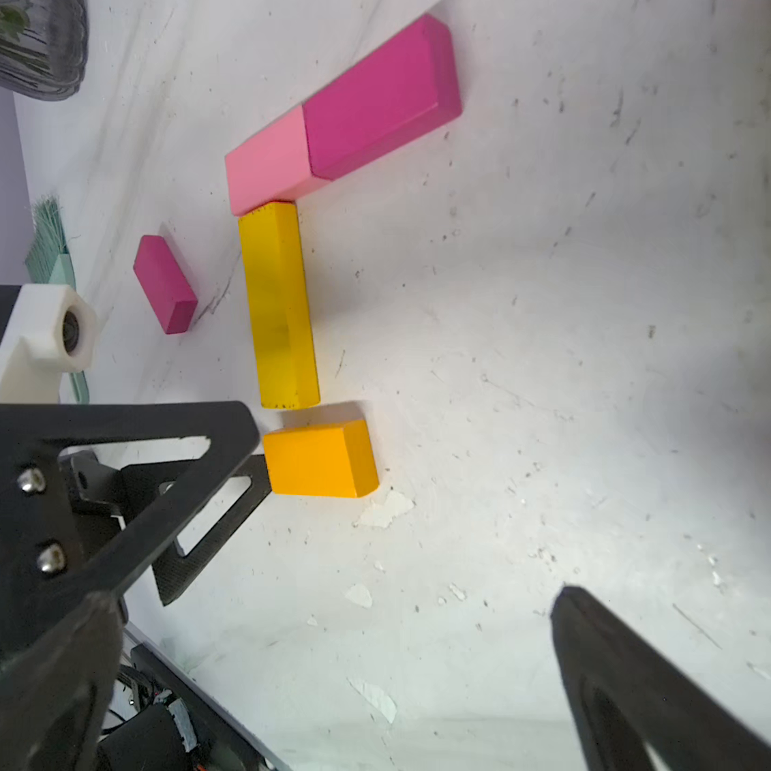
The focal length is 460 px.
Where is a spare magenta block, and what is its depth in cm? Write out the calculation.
Location: (167, 284)
Opposite edges: (145, 235), (185, 331)
Size in pixels = sqrt((185 - 145)**2 + (331 - 235)**2) = 104 px
Actual size ~ 6.7 cm
Distance from the camera = focal length * actual size / size in pixels = 460 * 6.7 / 104 = 29.6 cm
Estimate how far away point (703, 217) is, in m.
0.12
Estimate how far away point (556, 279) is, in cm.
14.2
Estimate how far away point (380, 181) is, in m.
0.18
